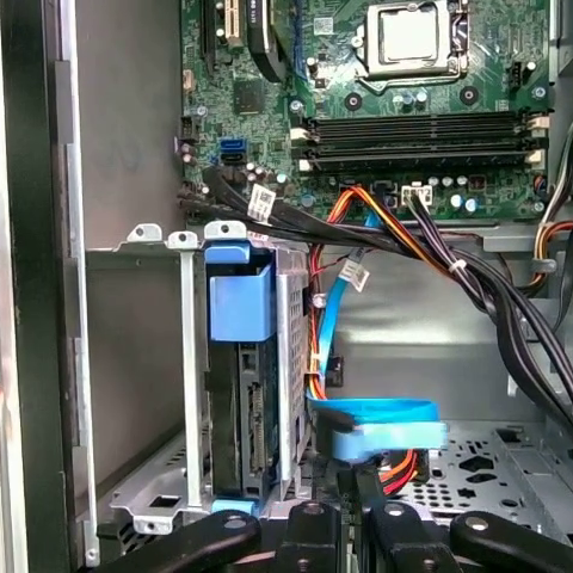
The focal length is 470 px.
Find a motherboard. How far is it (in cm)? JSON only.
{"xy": [314, 98], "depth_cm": 31.7}
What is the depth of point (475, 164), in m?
0.297
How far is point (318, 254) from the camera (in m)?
0.273
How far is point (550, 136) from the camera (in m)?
0.305
